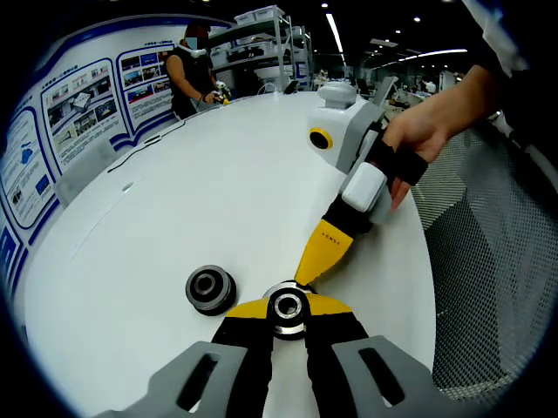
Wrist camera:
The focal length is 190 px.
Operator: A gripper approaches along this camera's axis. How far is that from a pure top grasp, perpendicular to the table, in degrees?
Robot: about 49 deg
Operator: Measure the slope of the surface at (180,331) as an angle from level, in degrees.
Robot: about 0 deg
